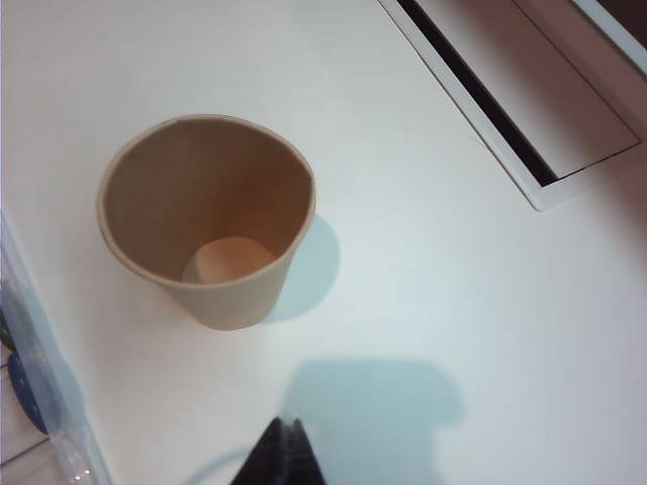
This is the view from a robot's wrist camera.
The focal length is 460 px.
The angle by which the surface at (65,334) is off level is 0°.
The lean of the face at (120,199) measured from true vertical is 10°.
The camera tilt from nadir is 26°.
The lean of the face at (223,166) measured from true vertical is 6°.
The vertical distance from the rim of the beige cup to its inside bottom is 8.8 centimeters.
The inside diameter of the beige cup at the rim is 6.9 centimeters.
